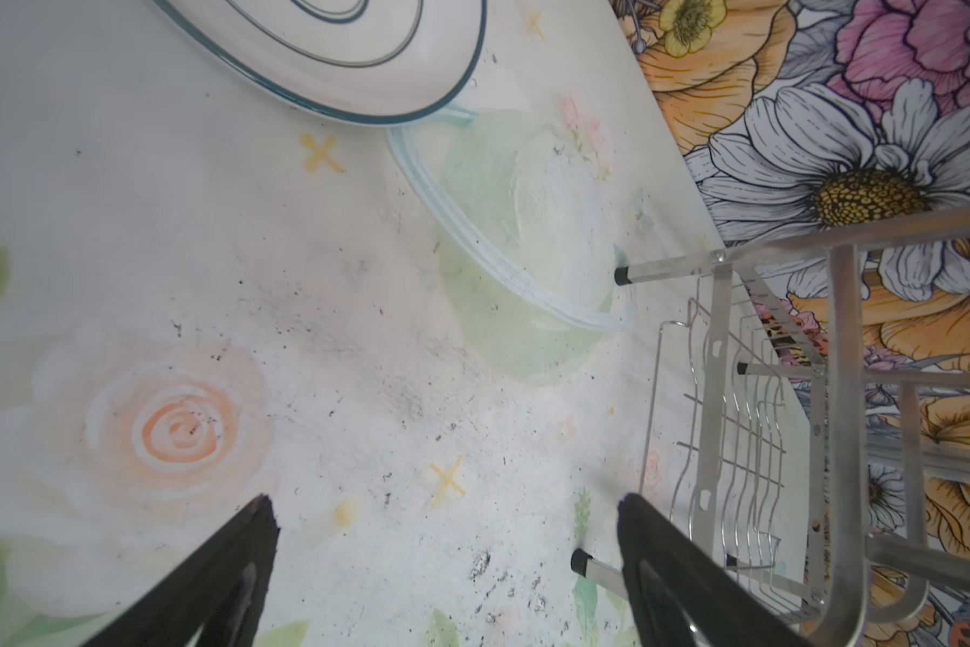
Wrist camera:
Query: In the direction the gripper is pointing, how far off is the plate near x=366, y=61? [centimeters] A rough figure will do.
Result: The approach-axis offset between the TCP and the plate near x=366, y=61 is 18 cm.
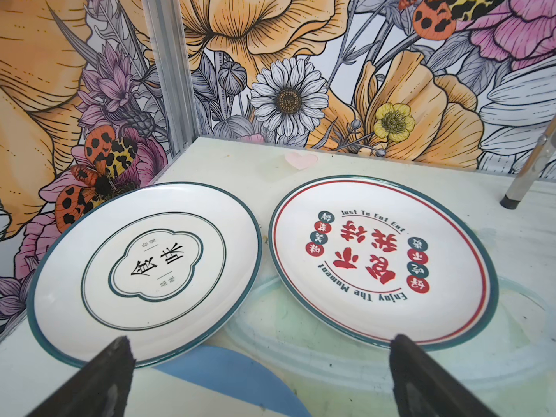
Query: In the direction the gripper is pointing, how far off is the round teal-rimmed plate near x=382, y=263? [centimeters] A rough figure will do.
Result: The approach-axis offset between the TCP and the round teal-rimmed plate near x=382, y=263 is 14 cm.
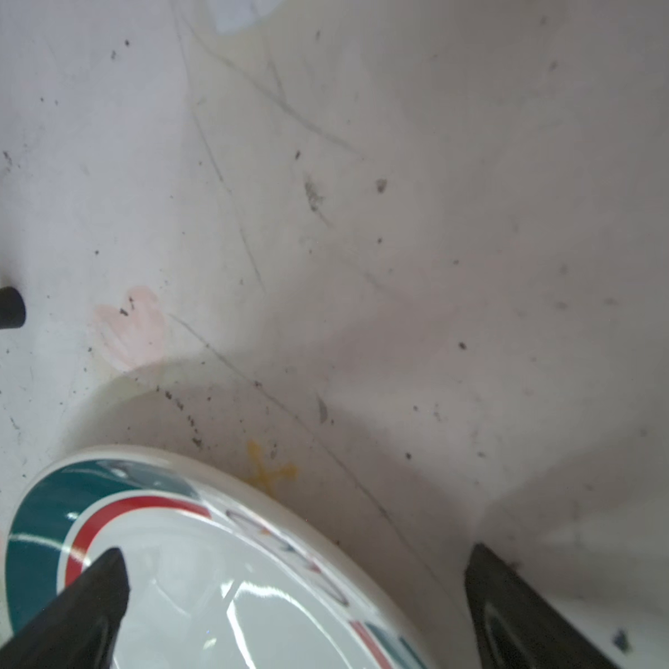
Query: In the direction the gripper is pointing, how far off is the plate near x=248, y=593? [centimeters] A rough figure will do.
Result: The approach-axis offset between the TCP and the plate near x=248, y=593 is 2 cm.
